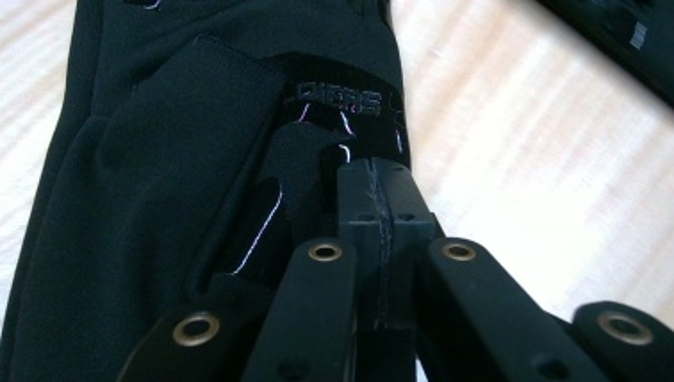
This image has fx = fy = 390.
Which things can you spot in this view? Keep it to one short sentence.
I can see a dark fabric item with glossy patches, the gripper's jaws, a pale wood-grain surface and part of a dark object in the top right corner.
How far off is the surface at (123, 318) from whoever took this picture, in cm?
8.9 centimeters, roughly.
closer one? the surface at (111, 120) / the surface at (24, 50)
The surface at (111, 120) is closer.
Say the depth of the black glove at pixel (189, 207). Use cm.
It's 9.9 centimeters away.
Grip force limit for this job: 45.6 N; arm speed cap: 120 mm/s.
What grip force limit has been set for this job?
It's 45.6 N.
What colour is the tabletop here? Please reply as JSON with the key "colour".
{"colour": "light beige"}
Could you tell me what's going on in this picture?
A gripper with its jaws together is positioned over a dark fabric item lying on a surface with a wood-grain look.
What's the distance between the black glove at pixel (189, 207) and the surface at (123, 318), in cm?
They're about 3.0 centimeters apart.
